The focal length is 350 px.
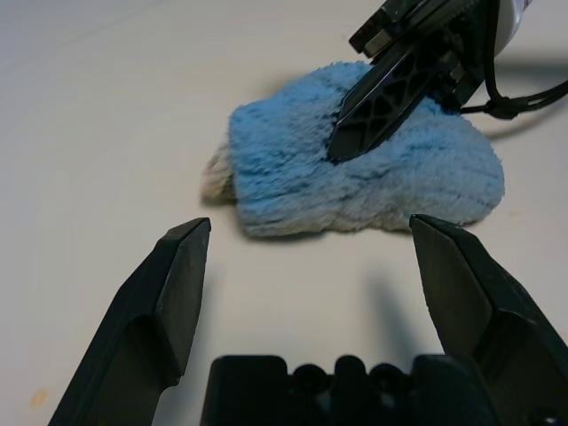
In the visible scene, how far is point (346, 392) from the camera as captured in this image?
0.062 m

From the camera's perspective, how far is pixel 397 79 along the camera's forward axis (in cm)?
17.2

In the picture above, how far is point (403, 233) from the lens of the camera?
7.44 inches

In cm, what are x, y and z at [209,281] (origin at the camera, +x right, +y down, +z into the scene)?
(-3.6, 3.3, 17.1)

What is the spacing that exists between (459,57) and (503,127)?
0.101 meters

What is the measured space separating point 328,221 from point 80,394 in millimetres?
136

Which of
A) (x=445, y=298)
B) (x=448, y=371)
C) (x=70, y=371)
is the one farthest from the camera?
(x=70, y=371)

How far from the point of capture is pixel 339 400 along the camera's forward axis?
0.198ft

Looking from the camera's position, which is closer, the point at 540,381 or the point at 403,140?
the point at 540,381

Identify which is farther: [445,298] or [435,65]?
[435,65]

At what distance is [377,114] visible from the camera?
0.563 feet

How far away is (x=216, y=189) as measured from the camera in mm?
193

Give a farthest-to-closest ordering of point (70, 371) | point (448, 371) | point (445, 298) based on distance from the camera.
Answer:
point (70, 371) → point (445, 298) → point (448, 371)

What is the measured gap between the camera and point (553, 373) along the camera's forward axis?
0.067 meters

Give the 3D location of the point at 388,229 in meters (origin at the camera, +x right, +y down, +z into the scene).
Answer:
(0.056, 0.008, 0.190)

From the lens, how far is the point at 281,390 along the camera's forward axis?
0.203ft

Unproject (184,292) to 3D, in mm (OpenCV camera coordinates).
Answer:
(-27, 21, 93)

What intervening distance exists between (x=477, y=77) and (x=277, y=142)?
12.4cm

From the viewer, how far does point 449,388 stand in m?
0.060

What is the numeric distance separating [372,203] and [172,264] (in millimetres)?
116

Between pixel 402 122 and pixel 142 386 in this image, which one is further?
pixel 402 122

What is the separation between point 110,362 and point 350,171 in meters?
0.133
